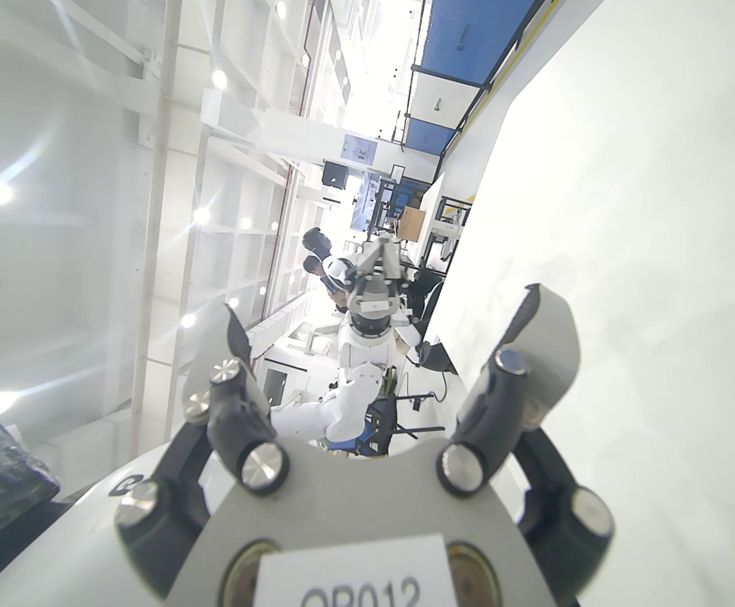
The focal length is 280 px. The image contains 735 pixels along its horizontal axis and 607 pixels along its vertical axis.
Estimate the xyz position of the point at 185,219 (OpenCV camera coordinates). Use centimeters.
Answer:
(-222.2, -83.3, 305.3)

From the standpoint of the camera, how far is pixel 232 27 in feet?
10.918

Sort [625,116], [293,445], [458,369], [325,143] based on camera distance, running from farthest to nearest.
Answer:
[325,143], [458,369], [625,116], [293,445]

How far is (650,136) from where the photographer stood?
0.221m

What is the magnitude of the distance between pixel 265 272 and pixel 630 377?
565.5 cm

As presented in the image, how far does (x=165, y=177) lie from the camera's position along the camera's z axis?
2.968 meters

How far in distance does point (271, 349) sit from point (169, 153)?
3.610 m

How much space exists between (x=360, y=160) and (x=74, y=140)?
3025mm

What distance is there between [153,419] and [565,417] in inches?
183.19

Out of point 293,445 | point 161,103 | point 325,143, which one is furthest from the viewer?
point 325,143

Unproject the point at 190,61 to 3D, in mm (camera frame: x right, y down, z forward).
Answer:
(-2015, -2522, 2829)

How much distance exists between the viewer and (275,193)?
16.559 ft

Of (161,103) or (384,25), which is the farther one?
(384,25)

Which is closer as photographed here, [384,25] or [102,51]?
[102,51]

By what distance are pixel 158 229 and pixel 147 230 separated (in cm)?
11.3

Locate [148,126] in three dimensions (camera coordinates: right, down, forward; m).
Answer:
(-2.454, -1.792, 2.798)

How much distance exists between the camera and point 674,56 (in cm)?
21.4

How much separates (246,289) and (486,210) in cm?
504.2

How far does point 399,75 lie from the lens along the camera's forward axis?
14.641 ft

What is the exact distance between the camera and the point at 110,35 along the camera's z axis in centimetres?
226.8

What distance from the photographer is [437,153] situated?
4.391 meters

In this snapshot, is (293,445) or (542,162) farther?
(542,162)

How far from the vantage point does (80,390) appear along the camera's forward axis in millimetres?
2808
